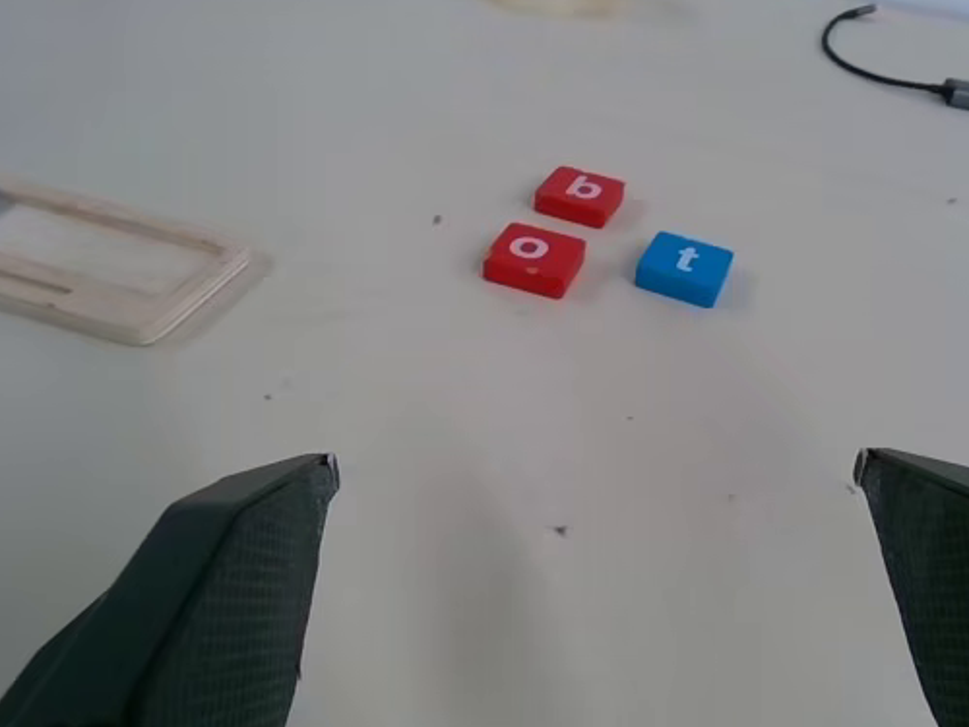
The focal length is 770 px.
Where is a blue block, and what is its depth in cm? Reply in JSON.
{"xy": [683, 268], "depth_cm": 28.1}
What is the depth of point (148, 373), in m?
0.232
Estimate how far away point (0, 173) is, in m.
0.312
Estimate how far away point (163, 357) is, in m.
0.237
